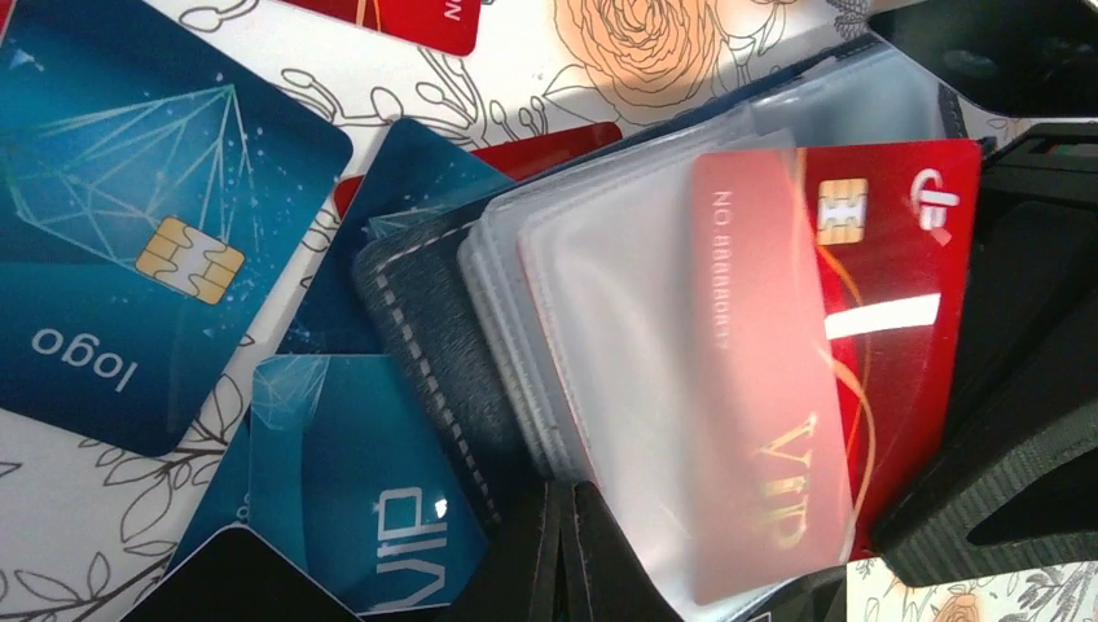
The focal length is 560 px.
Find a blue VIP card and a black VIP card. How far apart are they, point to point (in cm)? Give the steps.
Blue VIP card: pixel (360, 511), depth ≈ 8.8 cm
Black VIP card: pixel (235, 583), depth ≈ 8.1 cm
Offset across the image ≈ 1.8 cm
Depth offset = 8.8 - 8.1 = 0.7 cm
Straight-line distance = √(offset across the image² + depth offset²) = √(1.8² + 0.7²) = 1.9 cm
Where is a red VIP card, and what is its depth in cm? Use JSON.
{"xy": [882, 204], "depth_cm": 9.5}
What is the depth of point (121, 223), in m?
0.073
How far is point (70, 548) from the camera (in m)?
0.074
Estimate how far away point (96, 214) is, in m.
0.072
